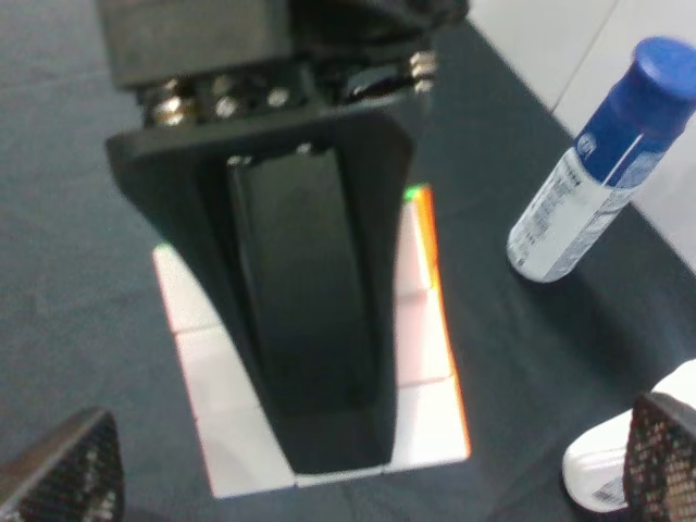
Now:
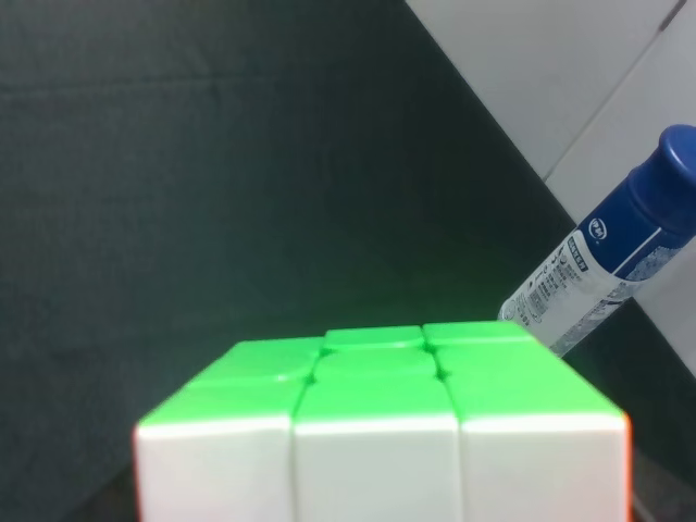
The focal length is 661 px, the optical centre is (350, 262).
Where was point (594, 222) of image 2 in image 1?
[583, 137]
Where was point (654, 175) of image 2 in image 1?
[631, 87]
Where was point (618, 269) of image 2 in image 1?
[607, 178]
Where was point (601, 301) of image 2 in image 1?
[596, 212]
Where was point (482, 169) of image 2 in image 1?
[491, 106]
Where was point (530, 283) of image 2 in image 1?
[533, 205]
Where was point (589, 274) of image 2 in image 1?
[582, 187]
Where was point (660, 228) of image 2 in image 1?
[642, 135]
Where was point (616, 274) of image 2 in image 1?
[606, 184]
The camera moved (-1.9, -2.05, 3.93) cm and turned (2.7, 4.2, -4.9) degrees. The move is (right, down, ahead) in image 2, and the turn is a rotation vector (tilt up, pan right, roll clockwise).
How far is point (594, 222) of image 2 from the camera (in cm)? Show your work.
Same point in image 1: (583, 137)
Lens distortion: small
Without the rotation = (583, 137) rotated by (-2.7, -4.2, 4.9) degrees = (537, 189)
Shift in x = 537 - 594 = -57 px
Pixels from centre = 537 - 350 = 187 px
Depth = (focal length * move right - pixels from centre * move ahead) / shift = (661 * (-1.9) - 187 * 3.93) / (-57) = (-1255.9 - 734.91) / (-57) = -1990.81 / (-57) = 34.9 cm
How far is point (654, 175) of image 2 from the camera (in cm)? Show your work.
Same point in image 1: (631, 87)
Lens distortion: small
Without the rotation = (631, 87) rotated by (-2.7, -4.2, 4.9) degrees = (585, 146)
Shift in x = 585 - 654 = -69 px
Pixels from centre = 585 - 350 = 235 px
Depth = (focal length * move right - pixels from centre * move ahead) / shift = (661 * (-1.9) - 235 * 3.93) / (-69) = (-1255.9 - 923.55) / (-69) = -2179.45 / (-69) = 31.6 cm
